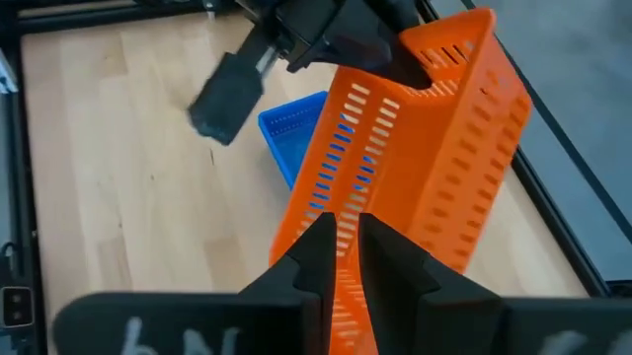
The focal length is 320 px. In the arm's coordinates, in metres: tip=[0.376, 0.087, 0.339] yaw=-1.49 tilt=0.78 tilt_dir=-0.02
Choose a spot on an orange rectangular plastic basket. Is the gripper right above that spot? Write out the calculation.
Orange rectangular plastic basket: at (411, 149)
Going straight down, the gripper lands at: (295, 296)
Offset right in the picture ≈ 0.058 m
Offset up in the picture ≈ 0.073 m
Picture right, in the arm's axes = (cos(yaw), sin(yaw)) = (cos(-1.49), sin(-1.49)) = (0.081, -0.997)
Picture up, in the arm's axes = (-sin(yaw), cos(yaw)) = (0.997, 0.081)
Move = offset right × picture right + offset up × picture up = 0.058 × (0.081, -0.997) + 0.073 × (0.997, 0.081) = (0.077, -0.052) m
Target = tip + move = (0.376, 0.087) + (0.077, -0.052) = (0.453, 0.035) m
Length of the move = √(0.077² + (-0.052)²) = 0.093 m
Lined up (within 0.02 m)? 0.093 ≥ 0.02, so no
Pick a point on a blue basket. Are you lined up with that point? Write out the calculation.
Blue basket: at (288, 121)
Going straight down, the gripper lands at: (295, 296)
Offset right in the picture ≈ -0.020 m
Offset up in the picture ≈ 0.254 m
Picture right, in the arm's axes = (cos(yaw), sin(yaw)) = (cos(-1.49), sin(-1.49)) = (0.081, -0.997)
Picture up, in the arm's axes = (-sin(yaw), cos(yaw)) = (0.997, 0.081)
Move = offset right × picture right + offset up × picture up = -0.020 × (0.081, -0.997) + 0.254 × (0.997, 0.081) = (0.252, 0.041) m
Target = tip + move = (0.376, 0.087) + (0.252, 0.041) = (0.628, 0.128) m
Length of the move = √(0.252² + 0.041²) = 0.255 m
Lined up (within 0.02 m)? 0.255 ≥ 0.02, so no
